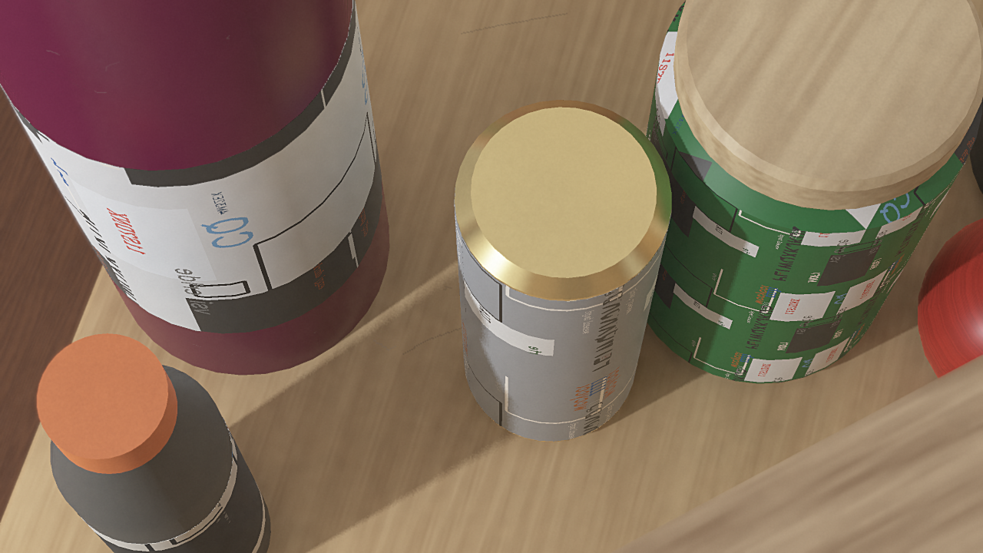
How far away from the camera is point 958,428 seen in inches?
8.55

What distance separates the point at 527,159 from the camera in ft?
1.446

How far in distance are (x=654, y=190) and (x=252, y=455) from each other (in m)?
0.178

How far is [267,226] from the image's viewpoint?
461 millimetres

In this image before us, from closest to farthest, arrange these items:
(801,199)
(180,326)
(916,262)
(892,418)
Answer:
(892,418)
(801,199)
(180,326)
(916,262)

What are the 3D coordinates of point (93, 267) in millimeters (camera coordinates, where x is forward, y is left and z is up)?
(1379, 303, 7)

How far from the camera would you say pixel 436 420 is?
0.557 metres

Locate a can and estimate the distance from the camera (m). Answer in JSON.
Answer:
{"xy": [557, 264], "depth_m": 0.431}

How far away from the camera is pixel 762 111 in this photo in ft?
1.410

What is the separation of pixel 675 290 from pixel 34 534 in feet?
0.674

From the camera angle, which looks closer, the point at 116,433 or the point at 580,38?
the point at 116,433

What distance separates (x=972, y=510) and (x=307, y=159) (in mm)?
258

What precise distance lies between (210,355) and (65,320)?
85.1 centimetres

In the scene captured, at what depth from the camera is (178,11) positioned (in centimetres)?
35.4

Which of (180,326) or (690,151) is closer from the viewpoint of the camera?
(690,151)

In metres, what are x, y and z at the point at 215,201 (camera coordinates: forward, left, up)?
(0.437, 0.067, 0.018)

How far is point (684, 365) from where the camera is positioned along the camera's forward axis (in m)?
0.563

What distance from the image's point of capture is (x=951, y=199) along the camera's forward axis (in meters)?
0.582
